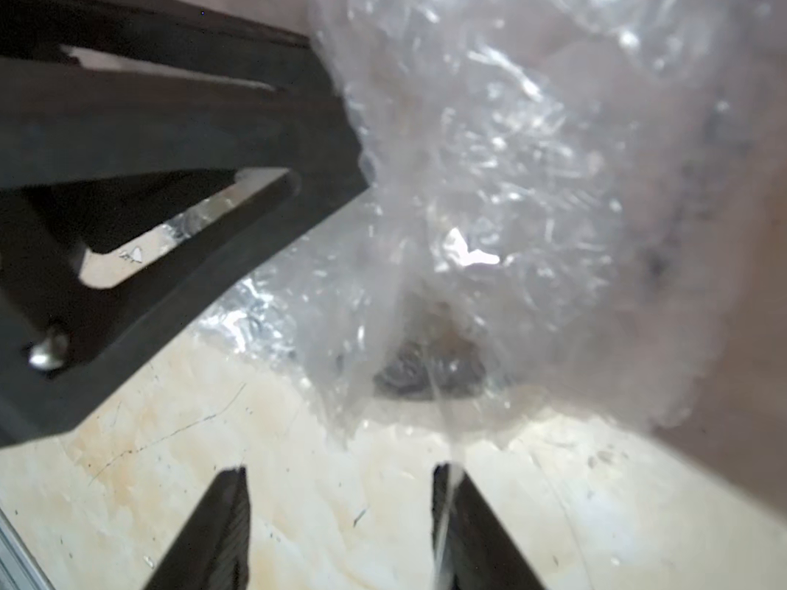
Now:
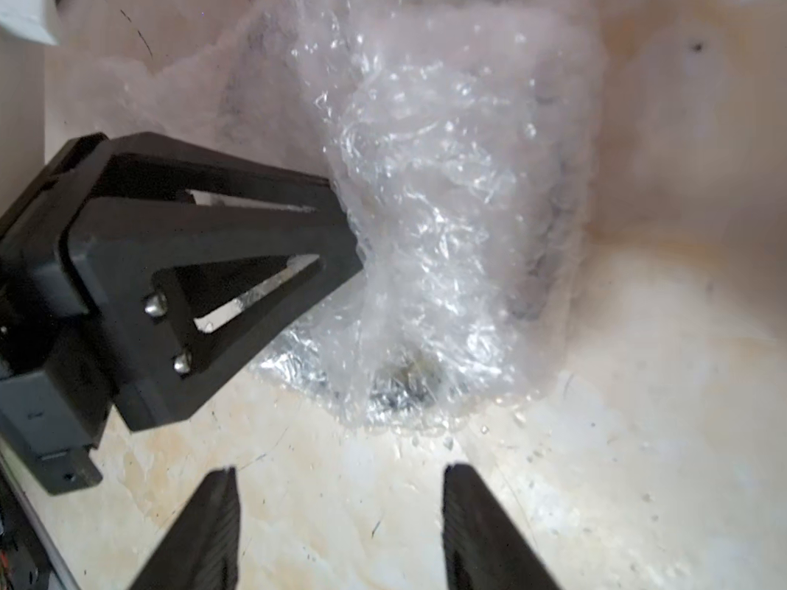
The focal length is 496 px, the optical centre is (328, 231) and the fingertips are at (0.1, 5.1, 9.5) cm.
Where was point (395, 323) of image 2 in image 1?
[418, 283]
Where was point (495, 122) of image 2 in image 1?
out of view
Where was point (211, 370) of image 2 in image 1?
[105, 359]
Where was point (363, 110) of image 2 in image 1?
out of view
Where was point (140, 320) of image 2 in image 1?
out of view
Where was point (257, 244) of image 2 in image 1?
[170, 149]
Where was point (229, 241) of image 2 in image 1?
[110, 142]
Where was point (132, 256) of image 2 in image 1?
out of view
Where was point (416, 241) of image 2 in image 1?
[478, 148]
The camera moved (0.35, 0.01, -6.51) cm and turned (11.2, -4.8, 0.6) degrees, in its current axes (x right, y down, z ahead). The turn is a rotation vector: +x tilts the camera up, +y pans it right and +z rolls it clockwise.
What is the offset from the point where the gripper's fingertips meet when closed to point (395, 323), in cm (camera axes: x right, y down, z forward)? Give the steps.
Same point in image 1: (418, 283)
Lens distortion: small
Without the rotation = (418, 283) rotated by (-11.2, 4.8, -0.6) degrees = (468, 385)
Shift in x = 468 - 395 = 73 px
Pixels from centre = 468 - 328 = 140 px
Depth = (focal length × move right - pixels from centre × move ahead) / shift = (496 × 0.35 - 140 × (-6.51)) / 73 = (173.6 - (-911.4)) / 73 = 1085 / 73 = 14.9 cm
Right of the camera = (x - centre x) × depth / focal length = (395 - 328) × 14.9 / 496 = 2.0 cm
Down from the camera = (y - centre y) × depth / focal length = (323 - 231) × 14.9 / 496 = 2.8 cm
Offset = (right, down, depth) - fingertips = (2.0, 2.8, 14.9) - (0.1, 5.1, 9.5) = (1.9, -2.3, 5.4) cm
Is that point where the fingertips would close? no
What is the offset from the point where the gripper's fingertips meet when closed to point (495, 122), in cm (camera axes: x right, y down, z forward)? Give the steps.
Same point in image 1: out of view, so can't triangulate
Depth by eye ≈ 12.1 cm
Right of the camera ≈ 4.1 cm
Down from the camera ≈ -2.5 cm
Offset = (right, down, depth) - fingertips = (4.1, -2.5, 12.1) - (0.1, 5.1, 9.5) = (4.0, -7.6, 2.6) cm
Is that point where the fingertips would close? no
